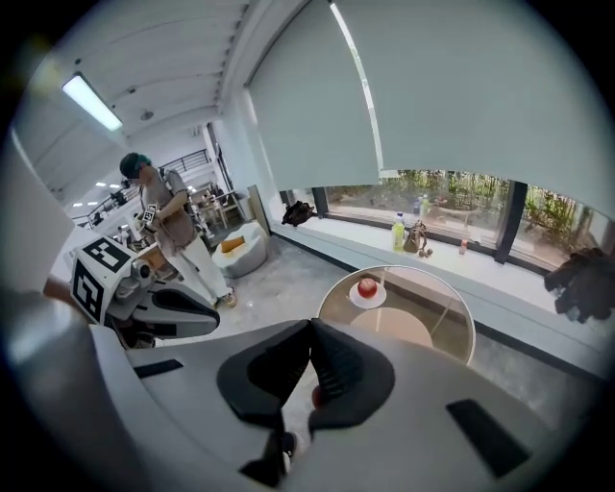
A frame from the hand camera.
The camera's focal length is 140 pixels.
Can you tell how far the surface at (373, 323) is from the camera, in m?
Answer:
roughly 0.510 m
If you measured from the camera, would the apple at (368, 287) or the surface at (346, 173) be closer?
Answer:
the apple at (368, 287)
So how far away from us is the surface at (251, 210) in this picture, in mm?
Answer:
roughly 3302 mm
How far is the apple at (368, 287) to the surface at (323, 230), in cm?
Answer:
roughly 107.4 cm
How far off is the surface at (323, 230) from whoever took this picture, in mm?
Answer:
roughly 1580 mm
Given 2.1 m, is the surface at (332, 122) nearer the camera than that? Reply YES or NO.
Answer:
YES
